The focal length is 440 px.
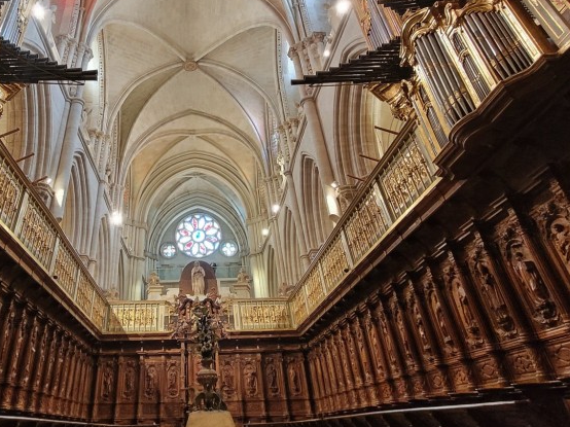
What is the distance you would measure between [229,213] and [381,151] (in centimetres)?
2416

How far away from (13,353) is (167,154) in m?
22.0

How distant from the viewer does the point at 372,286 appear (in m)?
9.08

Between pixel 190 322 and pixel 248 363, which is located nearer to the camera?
pixel 190 322

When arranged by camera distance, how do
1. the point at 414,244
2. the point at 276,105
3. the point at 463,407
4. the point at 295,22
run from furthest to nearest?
1. the point at 276,105
2. the point at 295,22
3. the point at 414,244
4. the point at 463,407

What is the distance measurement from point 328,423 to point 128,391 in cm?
642

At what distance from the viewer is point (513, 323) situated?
5834 millimetres

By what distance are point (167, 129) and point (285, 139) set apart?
10123 millimetres

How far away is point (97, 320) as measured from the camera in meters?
13.4

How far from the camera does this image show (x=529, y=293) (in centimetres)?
560

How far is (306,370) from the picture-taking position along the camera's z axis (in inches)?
568

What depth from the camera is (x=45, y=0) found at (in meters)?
11.3

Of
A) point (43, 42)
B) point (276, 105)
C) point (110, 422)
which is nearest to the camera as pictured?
point (43, 42)

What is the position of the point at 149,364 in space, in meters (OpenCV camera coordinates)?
(-4.22, 4.51, 13.82)

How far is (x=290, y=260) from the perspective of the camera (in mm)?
18998

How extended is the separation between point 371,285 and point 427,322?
5.68 feet

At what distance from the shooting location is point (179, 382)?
13.7 metres

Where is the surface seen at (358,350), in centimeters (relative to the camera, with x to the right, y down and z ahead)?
(135, 272, 1033)

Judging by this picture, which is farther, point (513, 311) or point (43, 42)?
point (43, 42)

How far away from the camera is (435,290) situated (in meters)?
7.05

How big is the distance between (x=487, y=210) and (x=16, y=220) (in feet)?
23.2

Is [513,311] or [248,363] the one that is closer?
[513,311]

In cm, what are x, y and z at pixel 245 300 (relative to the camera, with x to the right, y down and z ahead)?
(-151, 285, 1578)
